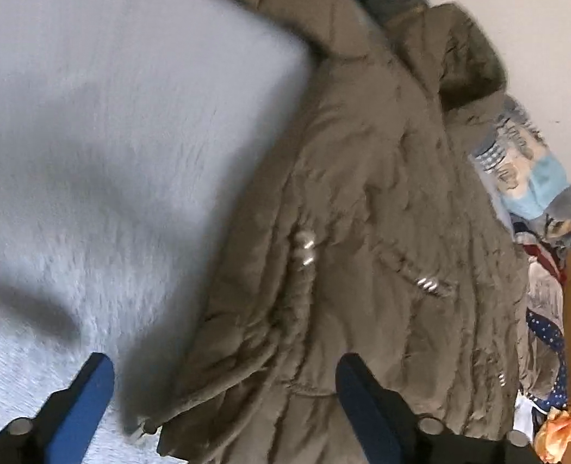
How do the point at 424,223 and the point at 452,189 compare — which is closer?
the point at 424,223

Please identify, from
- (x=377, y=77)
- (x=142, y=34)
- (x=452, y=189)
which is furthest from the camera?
(x=452, y=189)

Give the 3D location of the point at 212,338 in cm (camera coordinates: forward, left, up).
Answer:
(13.3, 3.0, -4.4)

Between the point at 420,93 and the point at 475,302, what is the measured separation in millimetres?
331

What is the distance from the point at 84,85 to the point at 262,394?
0.657 feet

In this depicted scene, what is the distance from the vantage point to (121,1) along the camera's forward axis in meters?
0.21

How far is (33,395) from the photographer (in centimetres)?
10.6

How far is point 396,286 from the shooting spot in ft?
0.68

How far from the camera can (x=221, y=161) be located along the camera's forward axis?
21.7 cm

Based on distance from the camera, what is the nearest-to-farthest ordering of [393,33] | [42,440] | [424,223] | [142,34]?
[42,440], [142,34], [424,223], [393,33]

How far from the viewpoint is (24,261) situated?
0.12 metres

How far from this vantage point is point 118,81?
0.18m

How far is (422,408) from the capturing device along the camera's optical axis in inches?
7.51

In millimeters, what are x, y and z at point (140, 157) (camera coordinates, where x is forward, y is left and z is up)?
(180, 83, 45)

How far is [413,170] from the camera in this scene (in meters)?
0.32

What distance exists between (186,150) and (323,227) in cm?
9.7

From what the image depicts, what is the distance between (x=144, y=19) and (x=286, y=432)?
296 mm

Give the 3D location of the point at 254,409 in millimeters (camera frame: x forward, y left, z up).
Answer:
(119, 10, -70)

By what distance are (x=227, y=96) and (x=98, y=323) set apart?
0.613ft

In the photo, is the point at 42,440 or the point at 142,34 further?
the point at 142,34

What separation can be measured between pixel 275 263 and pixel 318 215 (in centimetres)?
4.6

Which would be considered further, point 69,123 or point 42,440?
point 69,123

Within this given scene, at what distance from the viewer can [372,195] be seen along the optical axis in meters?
0.23
